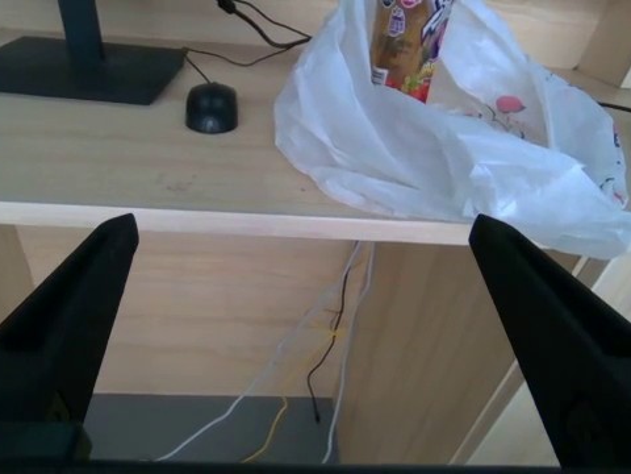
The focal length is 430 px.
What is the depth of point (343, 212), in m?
0.31
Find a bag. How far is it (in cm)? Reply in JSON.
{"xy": [448, 145], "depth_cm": 23.7}
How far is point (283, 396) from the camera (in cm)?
121.3
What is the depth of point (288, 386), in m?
1.18
